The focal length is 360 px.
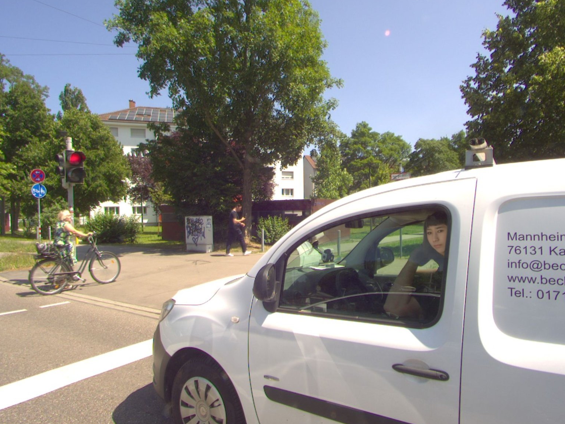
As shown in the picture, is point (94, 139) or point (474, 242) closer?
point (474, 242)

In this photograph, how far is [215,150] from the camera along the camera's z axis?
1558 centimetres

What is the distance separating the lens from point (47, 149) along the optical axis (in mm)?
32167

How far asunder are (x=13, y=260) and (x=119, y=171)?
1939 centimetres

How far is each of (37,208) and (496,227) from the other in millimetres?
35799

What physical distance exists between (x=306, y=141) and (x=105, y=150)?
69.7 ft

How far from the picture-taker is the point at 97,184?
28477 millimetres

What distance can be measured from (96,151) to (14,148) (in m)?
10.4

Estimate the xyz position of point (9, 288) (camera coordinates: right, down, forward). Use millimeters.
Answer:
(-6125, 1646, 8215)

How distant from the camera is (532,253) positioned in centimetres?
139

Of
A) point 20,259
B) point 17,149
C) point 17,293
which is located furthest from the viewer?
point 17,149

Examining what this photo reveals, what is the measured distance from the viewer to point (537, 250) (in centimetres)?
142

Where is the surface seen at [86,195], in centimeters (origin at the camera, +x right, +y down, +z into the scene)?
(-1581, -124, 2952)

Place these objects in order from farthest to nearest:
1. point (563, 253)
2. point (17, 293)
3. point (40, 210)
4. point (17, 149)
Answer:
1. point (17, 149)
2. point (40, 210)
3. point (17, 293)
4. point (563, 253)

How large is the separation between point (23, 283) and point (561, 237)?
10.5m

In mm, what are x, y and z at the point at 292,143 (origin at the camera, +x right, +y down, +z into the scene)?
(401, -2694, 14888)

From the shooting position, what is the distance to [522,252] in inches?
55.8

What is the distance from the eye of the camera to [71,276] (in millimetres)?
7857

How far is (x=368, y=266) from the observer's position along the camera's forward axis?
3317 mm

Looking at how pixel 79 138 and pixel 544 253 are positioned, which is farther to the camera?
pixel 79 138

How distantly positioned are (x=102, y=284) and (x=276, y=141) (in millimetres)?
9434

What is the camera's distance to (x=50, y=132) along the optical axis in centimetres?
3453
